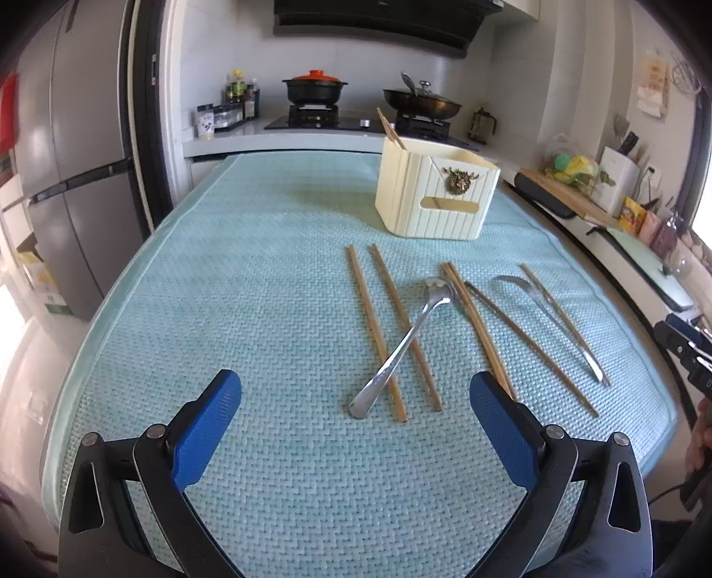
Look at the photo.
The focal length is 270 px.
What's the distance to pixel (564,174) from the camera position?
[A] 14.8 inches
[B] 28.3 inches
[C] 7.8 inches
[B]

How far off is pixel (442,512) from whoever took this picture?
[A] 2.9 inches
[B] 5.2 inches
[B]

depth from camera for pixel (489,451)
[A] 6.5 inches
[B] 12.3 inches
[A]

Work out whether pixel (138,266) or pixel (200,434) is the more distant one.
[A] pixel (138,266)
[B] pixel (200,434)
[A]

